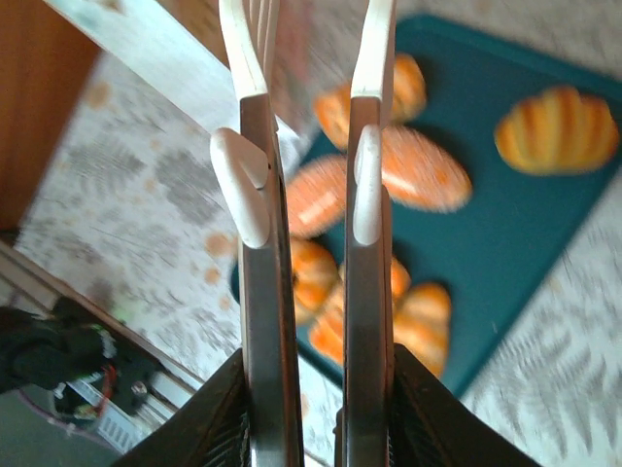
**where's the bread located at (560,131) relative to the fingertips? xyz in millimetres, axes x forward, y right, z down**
(211, 201, -118)

